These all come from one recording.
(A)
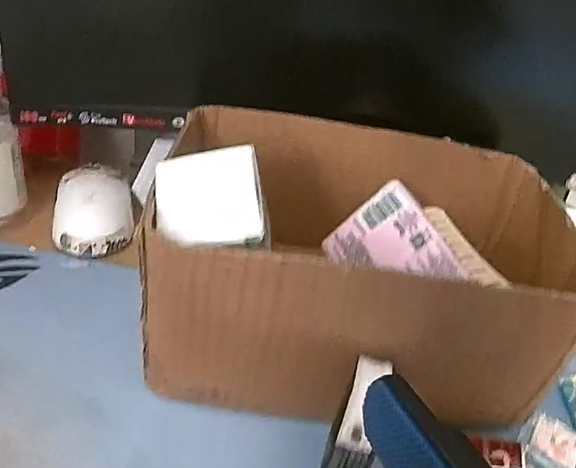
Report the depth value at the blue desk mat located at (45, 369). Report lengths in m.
0.234
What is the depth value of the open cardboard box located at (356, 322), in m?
0.193
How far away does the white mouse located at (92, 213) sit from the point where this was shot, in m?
0.326
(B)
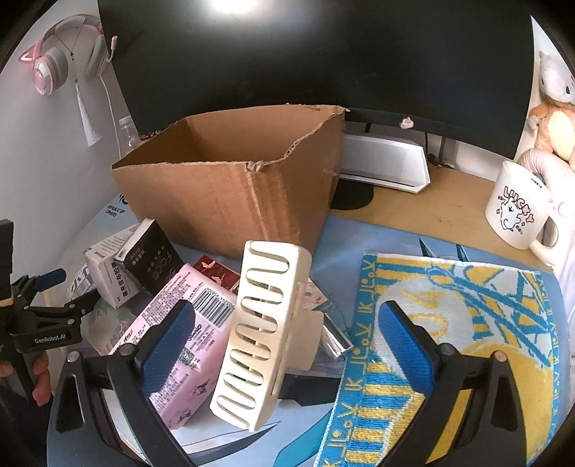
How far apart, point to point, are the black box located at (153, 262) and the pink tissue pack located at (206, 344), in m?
0.093
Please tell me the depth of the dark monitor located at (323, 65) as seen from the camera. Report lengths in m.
0.181
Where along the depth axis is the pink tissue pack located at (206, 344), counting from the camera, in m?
0.111
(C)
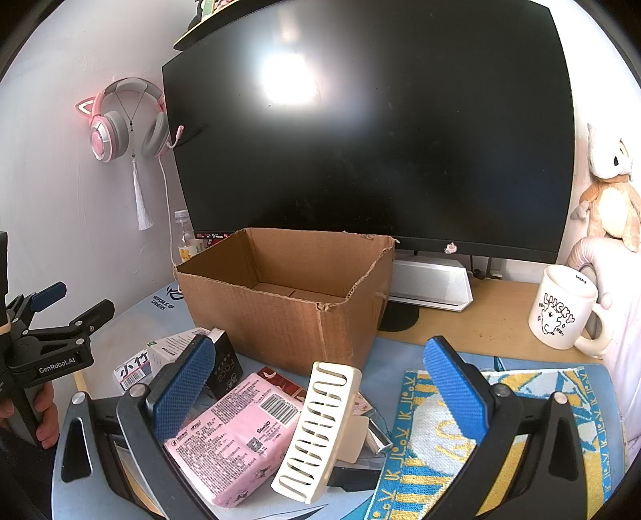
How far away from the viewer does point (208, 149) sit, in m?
0.332
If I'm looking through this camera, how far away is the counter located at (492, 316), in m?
0.287
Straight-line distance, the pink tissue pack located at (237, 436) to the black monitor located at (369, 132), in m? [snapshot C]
0.315
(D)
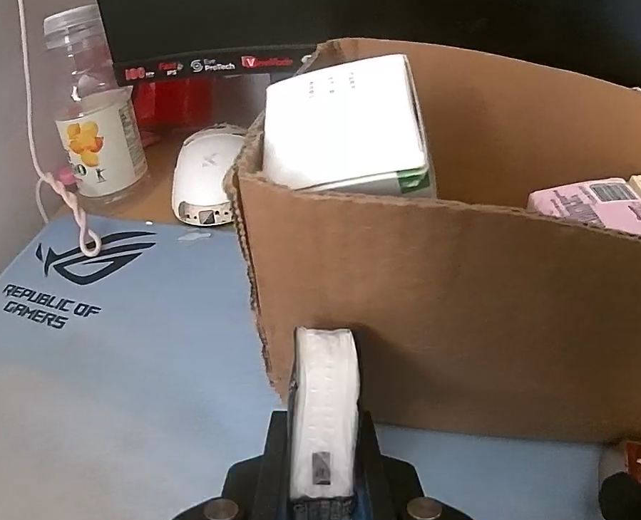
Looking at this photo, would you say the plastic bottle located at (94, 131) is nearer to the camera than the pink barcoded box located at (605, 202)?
Nope.
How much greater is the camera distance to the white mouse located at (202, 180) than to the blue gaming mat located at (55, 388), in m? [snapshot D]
0.088
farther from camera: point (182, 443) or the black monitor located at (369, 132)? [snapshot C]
black monitor located at (369, 132)
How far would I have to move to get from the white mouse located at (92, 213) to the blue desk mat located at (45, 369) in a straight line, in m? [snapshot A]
0.130
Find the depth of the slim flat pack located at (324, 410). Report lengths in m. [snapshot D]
0.097
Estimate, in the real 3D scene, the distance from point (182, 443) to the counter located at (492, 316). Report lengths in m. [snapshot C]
0.389
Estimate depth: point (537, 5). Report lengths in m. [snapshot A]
0.264
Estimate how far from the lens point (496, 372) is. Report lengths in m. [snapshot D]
0.124
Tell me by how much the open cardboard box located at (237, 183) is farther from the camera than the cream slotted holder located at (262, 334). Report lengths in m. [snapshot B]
0.024
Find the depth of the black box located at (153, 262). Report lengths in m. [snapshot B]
0.162
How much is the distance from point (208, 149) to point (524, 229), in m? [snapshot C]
0.463
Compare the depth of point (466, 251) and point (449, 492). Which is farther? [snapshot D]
point (449, 492)
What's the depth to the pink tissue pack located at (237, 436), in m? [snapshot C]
0.138
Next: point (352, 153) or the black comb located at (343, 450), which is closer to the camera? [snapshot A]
black comb located at (343, 450)
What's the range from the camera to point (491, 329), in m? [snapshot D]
0.112
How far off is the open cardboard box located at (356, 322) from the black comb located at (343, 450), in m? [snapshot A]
0.053
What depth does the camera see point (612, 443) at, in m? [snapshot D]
0.139
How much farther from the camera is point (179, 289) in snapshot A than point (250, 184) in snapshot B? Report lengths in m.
0.070
